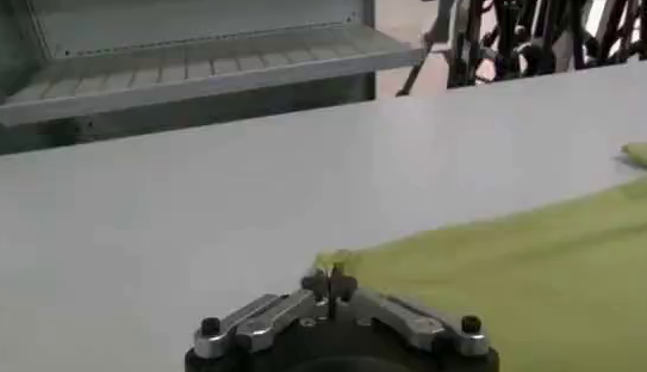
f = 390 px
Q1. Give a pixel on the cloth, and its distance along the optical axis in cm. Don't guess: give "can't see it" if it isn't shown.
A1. [543, 273], 22.9 centimeters

